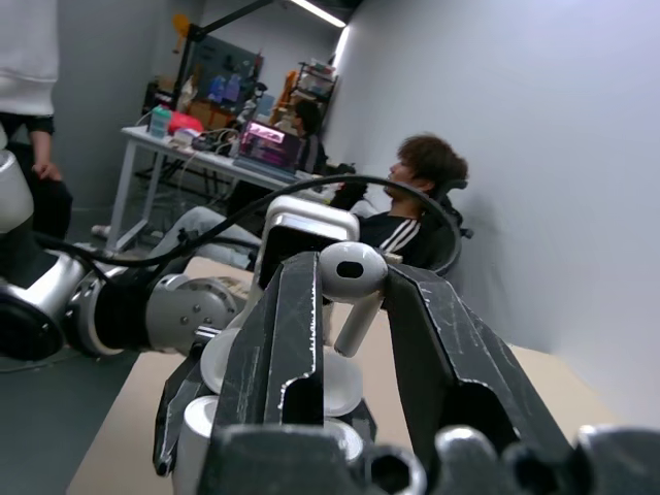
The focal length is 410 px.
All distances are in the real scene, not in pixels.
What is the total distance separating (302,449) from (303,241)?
0.144 meters

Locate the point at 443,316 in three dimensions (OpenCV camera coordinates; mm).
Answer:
(21, 12, 70)

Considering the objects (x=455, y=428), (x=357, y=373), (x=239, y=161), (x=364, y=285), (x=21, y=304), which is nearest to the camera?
(x=455, y=428)

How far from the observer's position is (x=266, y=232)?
18.9 cm

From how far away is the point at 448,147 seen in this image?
1235 mm

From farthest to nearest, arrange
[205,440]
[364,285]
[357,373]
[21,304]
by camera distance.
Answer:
[21,304], [357,373], [205,440], [364,285]

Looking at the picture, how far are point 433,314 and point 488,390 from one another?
0.051 feet

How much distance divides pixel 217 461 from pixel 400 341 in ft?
0.161

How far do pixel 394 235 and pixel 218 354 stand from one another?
107.6 cm

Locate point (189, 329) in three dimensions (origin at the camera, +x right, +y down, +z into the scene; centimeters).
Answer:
(-8.9, 5.5, 26.8)

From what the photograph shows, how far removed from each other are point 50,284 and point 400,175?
1107 millimetres

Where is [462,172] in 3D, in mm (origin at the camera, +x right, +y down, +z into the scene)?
(424, -228, 1250)

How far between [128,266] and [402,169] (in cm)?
106.9

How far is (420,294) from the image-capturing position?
77mm

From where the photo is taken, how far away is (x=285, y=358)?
0.199ft

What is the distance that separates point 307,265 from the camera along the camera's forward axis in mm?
87

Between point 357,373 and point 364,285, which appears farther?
point 357,373

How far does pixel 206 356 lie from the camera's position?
16.4 centimetres

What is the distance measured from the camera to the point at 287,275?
0.081 metres

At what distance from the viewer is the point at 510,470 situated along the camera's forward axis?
48mm

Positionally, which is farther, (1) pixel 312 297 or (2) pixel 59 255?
(2) pixel 59 255

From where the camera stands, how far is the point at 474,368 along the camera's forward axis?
6.1cm

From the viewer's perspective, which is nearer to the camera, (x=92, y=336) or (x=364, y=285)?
(x=364, y=285)
